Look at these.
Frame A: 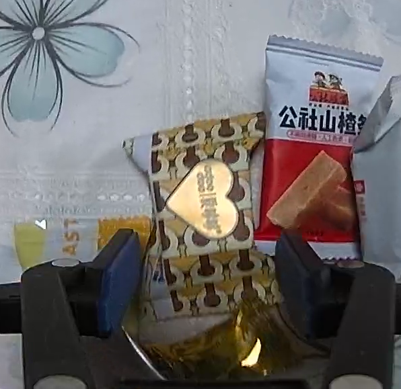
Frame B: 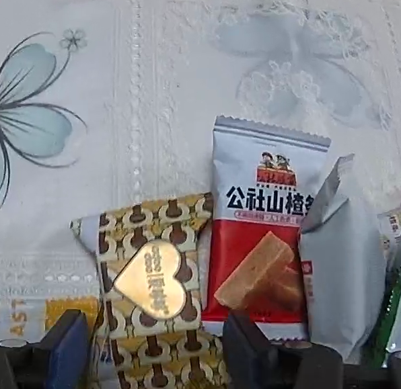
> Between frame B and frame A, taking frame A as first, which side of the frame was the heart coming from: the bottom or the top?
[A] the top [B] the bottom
A
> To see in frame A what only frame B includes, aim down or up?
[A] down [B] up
B
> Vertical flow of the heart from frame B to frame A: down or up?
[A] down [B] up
B
